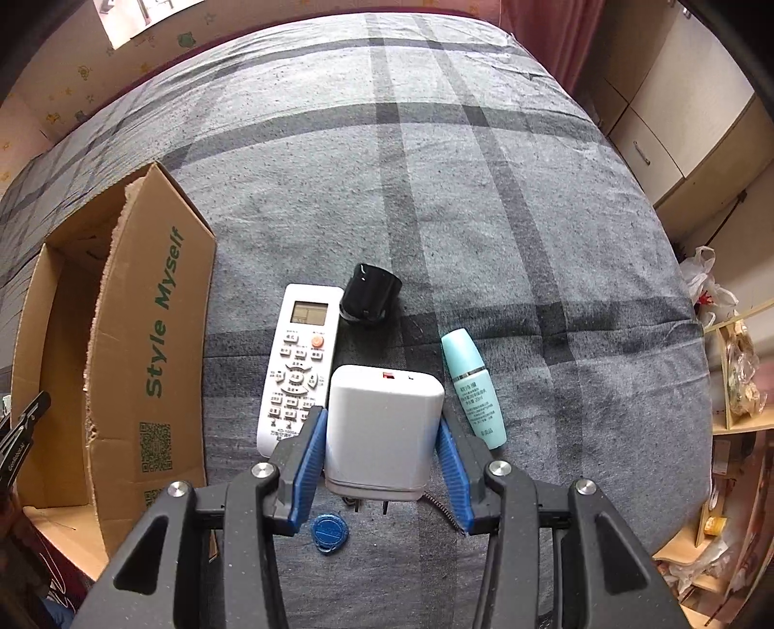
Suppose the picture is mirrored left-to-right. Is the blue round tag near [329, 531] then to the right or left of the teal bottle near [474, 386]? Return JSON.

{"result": "right"}

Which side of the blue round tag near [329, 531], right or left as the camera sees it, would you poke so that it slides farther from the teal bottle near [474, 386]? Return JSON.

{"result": "right"}

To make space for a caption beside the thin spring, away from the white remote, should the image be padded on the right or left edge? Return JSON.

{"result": "right"}

